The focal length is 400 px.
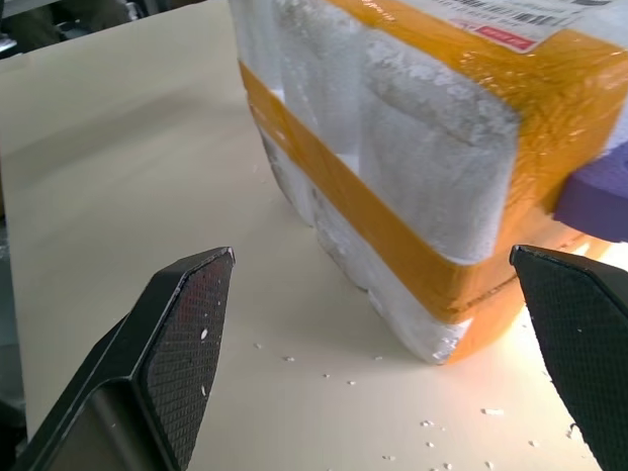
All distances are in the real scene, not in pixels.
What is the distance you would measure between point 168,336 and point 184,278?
1.4 centimetres

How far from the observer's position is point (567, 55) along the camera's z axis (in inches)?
3.90

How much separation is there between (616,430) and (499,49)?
9.0cm

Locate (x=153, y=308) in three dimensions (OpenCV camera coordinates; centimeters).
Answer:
(-2.8, 1.3, 6.8)

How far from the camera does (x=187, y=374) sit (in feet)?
0.233

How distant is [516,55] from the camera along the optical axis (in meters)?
0.101

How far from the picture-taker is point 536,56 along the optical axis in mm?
100

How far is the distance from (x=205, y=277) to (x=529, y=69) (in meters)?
0.092

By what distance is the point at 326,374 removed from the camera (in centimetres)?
25.8

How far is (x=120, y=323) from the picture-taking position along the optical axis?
0.219 ft

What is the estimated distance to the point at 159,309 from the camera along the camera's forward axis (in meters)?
0.068

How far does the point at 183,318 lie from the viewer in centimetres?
7.1

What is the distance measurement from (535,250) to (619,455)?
4.4cm

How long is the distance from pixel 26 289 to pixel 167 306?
1.163 ft

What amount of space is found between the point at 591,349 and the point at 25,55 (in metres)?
0.862

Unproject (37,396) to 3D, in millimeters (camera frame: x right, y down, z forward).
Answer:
(-199, 116, 281)

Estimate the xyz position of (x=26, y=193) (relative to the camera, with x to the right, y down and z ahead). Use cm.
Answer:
(-31.0, -4.5, 42.4)

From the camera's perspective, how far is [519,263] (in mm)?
100
